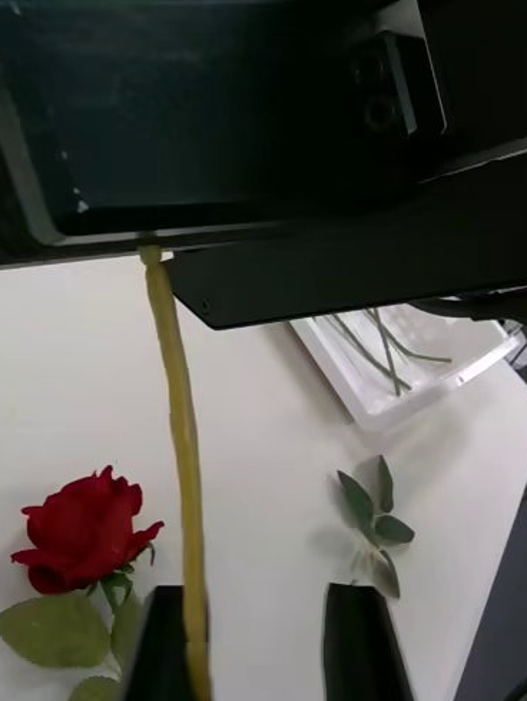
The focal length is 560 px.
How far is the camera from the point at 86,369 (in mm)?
479

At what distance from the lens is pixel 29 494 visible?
0.40m

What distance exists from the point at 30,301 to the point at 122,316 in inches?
3.33

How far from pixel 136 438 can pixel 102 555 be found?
13.2 cm

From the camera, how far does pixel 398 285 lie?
3.86 inches

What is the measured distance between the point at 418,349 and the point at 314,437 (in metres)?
0.28

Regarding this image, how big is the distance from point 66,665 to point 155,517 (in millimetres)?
119

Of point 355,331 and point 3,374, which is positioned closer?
point 3,374

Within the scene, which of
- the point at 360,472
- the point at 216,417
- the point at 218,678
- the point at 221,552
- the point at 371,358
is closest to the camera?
the point at 218,678

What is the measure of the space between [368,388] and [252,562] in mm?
281

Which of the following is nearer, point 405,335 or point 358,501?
point 358,501

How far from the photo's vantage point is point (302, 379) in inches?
25.06

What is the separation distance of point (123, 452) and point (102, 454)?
0.060 feet

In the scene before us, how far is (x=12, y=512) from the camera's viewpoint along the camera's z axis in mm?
383

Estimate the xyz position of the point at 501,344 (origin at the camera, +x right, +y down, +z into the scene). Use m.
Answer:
(0.305, -0.008, 0.715)

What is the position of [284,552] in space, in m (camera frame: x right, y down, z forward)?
(0.018, 0.175, 0.493)

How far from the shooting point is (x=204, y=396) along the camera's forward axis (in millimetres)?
537

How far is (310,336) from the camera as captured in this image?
0.63m

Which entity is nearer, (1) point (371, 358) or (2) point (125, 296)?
(2) point (125, 296)

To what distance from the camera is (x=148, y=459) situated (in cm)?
46.6

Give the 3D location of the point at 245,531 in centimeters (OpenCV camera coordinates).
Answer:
(-1.5, 15.3, 48.2)

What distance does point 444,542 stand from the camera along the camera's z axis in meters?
0.62

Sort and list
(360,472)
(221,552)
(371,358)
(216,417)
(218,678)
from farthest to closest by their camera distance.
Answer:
(371,358) > (360,472) > (216,417) > (221,552) > (218,678)
